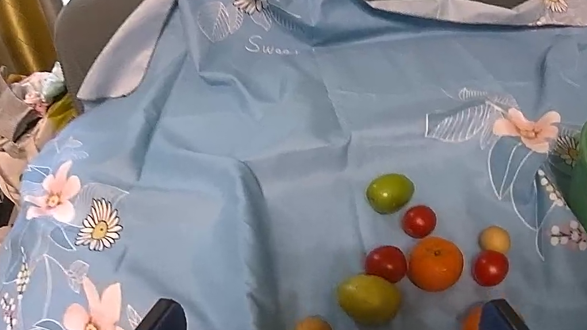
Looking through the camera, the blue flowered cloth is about 39.9 centimetres away.
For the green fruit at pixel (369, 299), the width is 4.4 centimetres.
